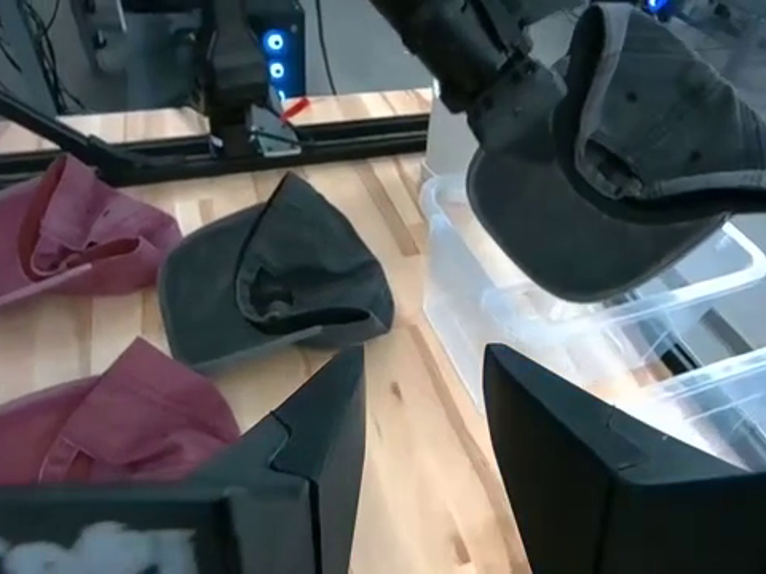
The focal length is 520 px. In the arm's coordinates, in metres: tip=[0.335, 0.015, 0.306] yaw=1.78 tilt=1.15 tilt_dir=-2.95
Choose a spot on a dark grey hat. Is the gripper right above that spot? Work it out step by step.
Dark grey hat: at (272, 284)
Spot straight below the gripper: below the image
Error right in the image ≈ -0.113 m
Error up in the image ≈ 0.306 m
Image right, in the arm's axes = (cos(yaw), sin(yaw)) = (cos(1.78), sin(1.78)) = (-0.208, 0.978)
Image up, in the arm's axes = (-sin(yaw), cos(yaw)) = (-0.978, -0.208)
Move = error right * image right + error up * image up = -0.113 * (-0.208, 0.978) + 0.306 * (-0.978, -0.208) = (-0.276, -0.174) m
Goal = tip + move = (0.335, 0.015) + (-0.276, -0.174) = (0.059, -0.159) m
Distance to move = sqrt((-0.276)^2 + (-0.174)^2) = 0.326 m
Lined up (within 0.02 m)? 0.326 >= 0.02, so no
